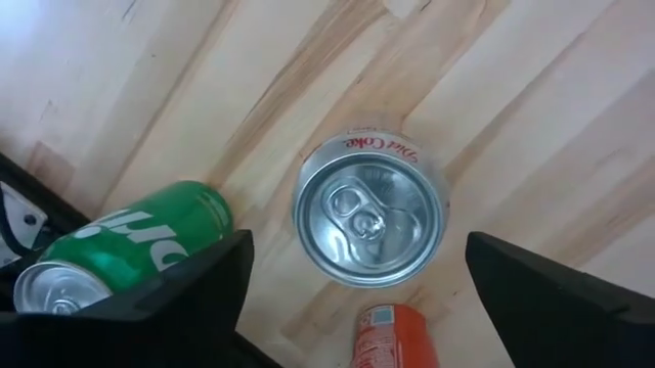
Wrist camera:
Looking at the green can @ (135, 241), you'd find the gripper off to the right in this shot.
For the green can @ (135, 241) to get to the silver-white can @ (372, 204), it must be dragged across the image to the right.
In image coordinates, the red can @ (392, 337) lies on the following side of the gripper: right.
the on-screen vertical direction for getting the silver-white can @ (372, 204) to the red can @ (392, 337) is down
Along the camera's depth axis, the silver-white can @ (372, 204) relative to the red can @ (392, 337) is closer.
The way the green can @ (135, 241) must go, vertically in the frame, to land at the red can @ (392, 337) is down.
